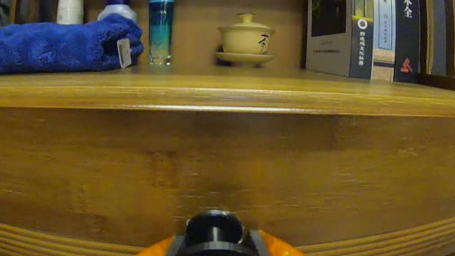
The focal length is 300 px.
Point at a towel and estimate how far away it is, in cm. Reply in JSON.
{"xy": [22, 47], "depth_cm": 24.1}
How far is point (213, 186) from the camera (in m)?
0.146
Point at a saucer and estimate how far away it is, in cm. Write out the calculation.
Position in the image: (242, 59)
Endpoints: (218, 57), (268, 60)
Size in pixels = √((268 - 218)² + (60 - 57)²) = 50 px
True size ≈ 7.4 cm
Depth = focal length × true size / size in pixels = 300 × 7.4 / 50 = 44.4 cm
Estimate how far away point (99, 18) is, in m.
0.426
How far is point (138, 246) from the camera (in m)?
0.150
